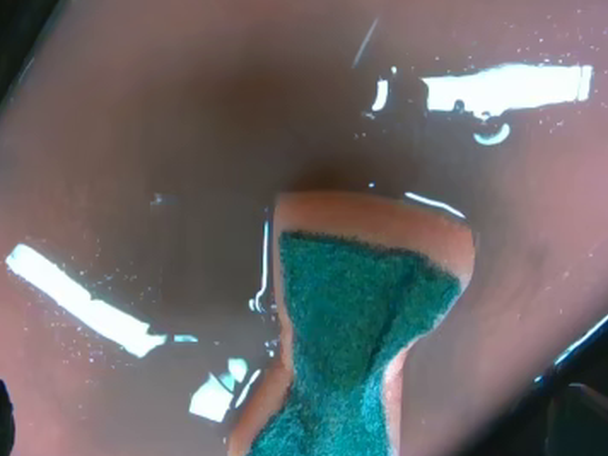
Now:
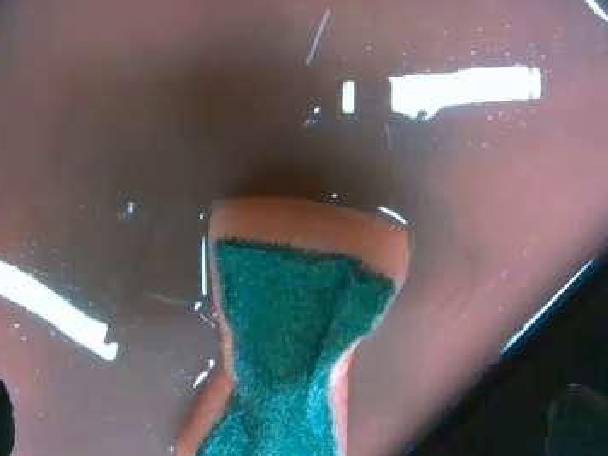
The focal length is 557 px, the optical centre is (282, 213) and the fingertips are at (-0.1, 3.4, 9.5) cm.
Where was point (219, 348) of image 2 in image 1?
[278, 341]
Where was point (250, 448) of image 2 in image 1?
[306, 442]
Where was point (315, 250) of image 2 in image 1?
[381, 245]
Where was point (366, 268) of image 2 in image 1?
[432, 265]
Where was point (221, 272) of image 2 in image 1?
[285, 265]
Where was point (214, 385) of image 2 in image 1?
[272, 378]
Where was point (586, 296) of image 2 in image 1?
out of view
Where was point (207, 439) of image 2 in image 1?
[263, 432]
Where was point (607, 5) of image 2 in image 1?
out of view
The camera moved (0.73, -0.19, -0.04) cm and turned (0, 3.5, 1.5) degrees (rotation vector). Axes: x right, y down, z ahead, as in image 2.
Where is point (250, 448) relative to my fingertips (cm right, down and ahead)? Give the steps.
In image 1: (306, 442)
Lens distortion: small
With the camera's turn undone = (306, 442) rotated by (0, -3.5, -1.5) degrees = (278, 441)
Parallax in x = 278 - 250 = 28 px
Pixels from centre = 278 - 282 = -4 px
Depth = (focal length * move right - pixels from centre * move ahead) / parallax = (557 * 0.73 - (-4) * (-0.04)) / 28 = (406.61 - 0.16) / 28 = 406.45 / 28 = 14.5 cm
Right of the camera = (x - centre x) * depth / focal length = (250 - 282) * 14.5 / 557 = -0.8 cm
Down from the camera = (y - centre y) * depth / focal length = (448 - 213) * 14.5 / 557 = 6.1 cm
From the fingertips = (right, down, depth) - fingertips = (-0.8, 6.1, 14.5) - (-0.1, 3.4, 9.5) = (-0.7, 2.7, 5.0) cm
Would closing now pinch that exact spot? no
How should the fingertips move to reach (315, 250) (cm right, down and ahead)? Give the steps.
In image 1: (381, 245)
Lens distortion: small
With the camera's turn undone = (381, 245) rotated by (0, -3.5, -1.5) degrees = (347, 243)
Parallax in x = 347 - 315 = 32 px
Pixels from centre = 347 - 282 = 65 px
Depth = (focal length * move right - pixels from centre * move ahead) / parallax = (557 * 0.73 - 65 * (-0.04)) / 32 = (406.61 - (-2.6)) / 32 = 409.21 / 32 = 12.8 cm
Right of the camera = (x - centre x) * depth / focal length = (315 - 282) * 12.8 / 557 = 0.8 cm
Down from the camera = (y - centre y) * depth / focal length = (250 - 213) * 12.8 / 557 = 0.9 cm
From the fingertips = (right, down, depth) - fingertips = (0.8, 0.9, 12.8) - (-0.1, 3.4, 9.5) = (0.9, -2.5, 3.3) cm
Would closing now pinch that exact spot? no
